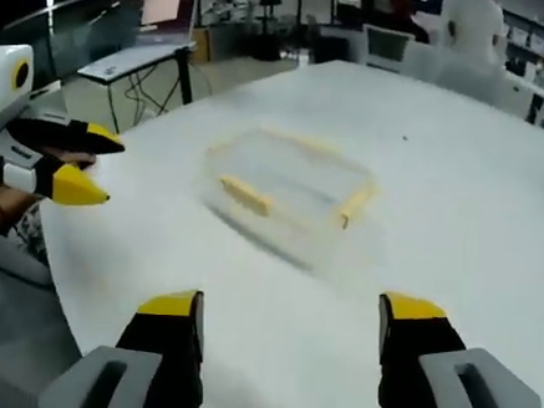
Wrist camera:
the spot at (108, 210) or the spot at (111, 67) farther away: The spot at (111, 67).
direct distance the spot at (111, 67)–the spot at (108, 210): 43.2 centimetres.
depth order the spot at (133, 153) vs the spot at (316, 245) - farther: The spot at (133, 153).
range to the spot at (244, 329): 21.0 centimetres.
